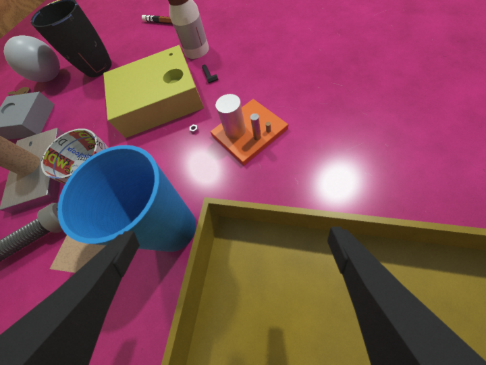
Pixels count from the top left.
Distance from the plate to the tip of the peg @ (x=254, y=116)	4 centimeters
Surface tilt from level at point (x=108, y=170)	84°
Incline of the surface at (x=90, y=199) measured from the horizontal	84°
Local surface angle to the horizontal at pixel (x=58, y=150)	88°
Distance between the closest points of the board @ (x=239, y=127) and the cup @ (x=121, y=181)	8 centimeters
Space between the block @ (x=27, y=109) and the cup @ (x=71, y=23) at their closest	6 centimeters
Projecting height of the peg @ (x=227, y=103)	4 centimeters
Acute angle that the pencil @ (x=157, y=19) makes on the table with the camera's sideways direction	22°
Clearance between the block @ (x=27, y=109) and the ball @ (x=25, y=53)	4 centimeters
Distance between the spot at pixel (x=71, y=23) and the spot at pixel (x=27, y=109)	14 centimeters
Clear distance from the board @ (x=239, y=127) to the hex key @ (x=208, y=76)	7 centimeters
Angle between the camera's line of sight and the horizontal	63°
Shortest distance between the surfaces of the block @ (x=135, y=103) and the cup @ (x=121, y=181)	12 centimeters
